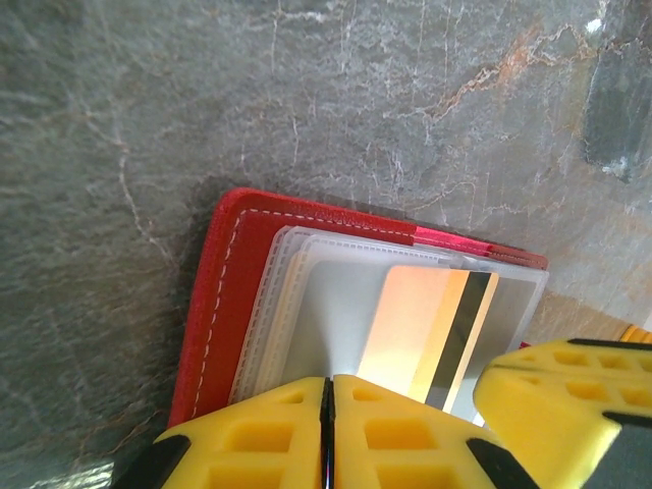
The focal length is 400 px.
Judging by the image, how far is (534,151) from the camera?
0.458 feet

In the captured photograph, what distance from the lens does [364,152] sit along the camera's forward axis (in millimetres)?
87

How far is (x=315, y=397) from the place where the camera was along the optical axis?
77 millimetres

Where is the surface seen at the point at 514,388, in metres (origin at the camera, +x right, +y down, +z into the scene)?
(0.061, 0.045, 0.125)

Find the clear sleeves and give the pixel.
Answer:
(306, 295)

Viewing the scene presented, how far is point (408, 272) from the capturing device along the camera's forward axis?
10.4 cm

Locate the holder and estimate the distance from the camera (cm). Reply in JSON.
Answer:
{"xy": [209, 327], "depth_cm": 7.0}

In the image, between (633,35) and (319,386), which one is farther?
(633,35)

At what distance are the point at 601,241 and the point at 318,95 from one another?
0.783 feet

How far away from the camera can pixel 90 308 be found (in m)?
0.062

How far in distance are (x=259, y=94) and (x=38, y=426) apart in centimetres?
6.4

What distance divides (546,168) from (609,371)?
0.074m

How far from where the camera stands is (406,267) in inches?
4.06

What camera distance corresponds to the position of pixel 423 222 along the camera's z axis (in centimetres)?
11.1

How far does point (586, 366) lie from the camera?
0.132 metres

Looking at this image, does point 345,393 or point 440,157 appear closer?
point 345,393

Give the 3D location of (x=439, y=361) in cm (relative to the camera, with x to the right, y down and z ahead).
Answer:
(3.8, 3.7, 12.9)

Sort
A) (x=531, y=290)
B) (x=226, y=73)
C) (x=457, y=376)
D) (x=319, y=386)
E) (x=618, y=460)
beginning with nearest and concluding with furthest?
(x=226, y=73) → (x=319, y=386) → (x=618, y=460) → (x=457, y=376) → (x=531, y=290)
